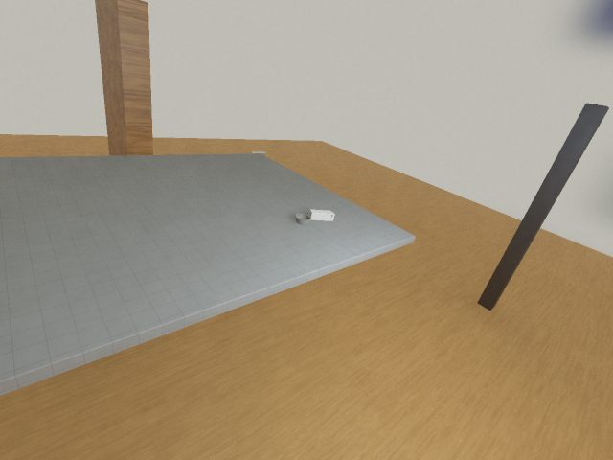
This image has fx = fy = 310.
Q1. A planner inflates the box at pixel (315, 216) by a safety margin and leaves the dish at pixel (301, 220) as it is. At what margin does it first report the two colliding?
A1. Approx. 1.8 centimetres

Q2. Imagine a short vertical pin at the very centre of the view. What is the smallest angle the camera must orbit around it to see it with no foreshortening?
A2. Approx. 26°

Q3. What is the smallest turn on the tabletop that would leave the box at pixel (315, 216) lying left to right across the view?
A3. Approx. 15°

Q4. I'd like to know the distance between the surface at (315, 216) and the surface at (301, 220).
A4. Approx. 8.1 centimetres

